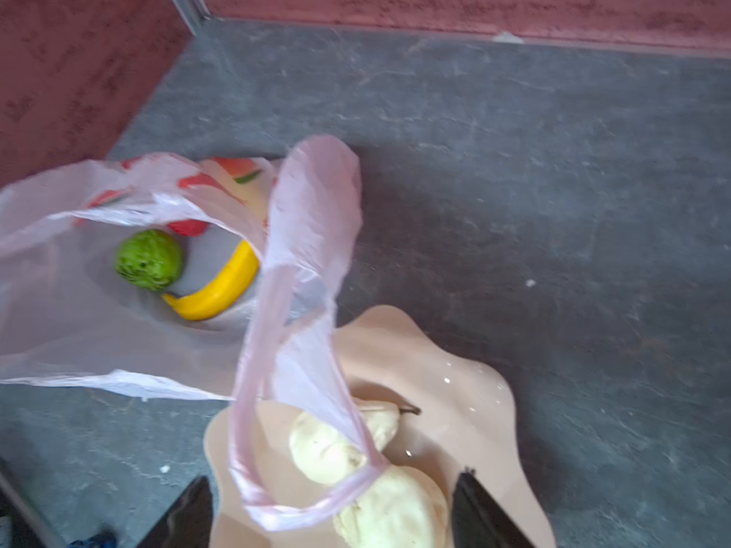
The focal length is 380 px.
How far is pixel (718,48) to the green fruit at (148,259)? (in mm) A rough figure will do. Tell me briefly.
About 650 mm, straight-line.
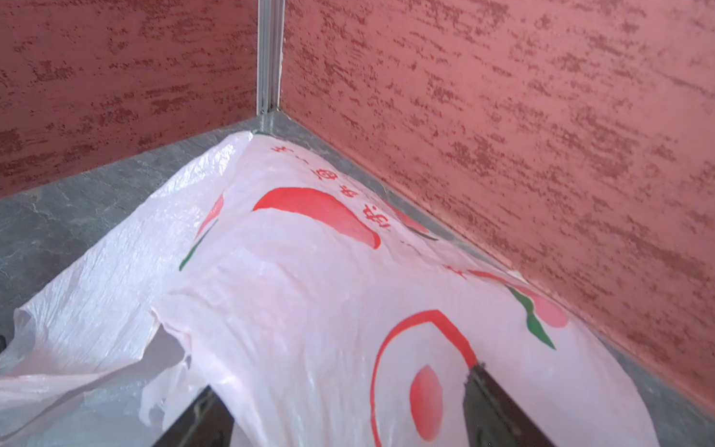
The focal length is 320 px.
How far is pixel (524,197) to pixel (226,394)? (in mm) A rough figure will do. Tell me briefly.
About 459 mm, straight-line.
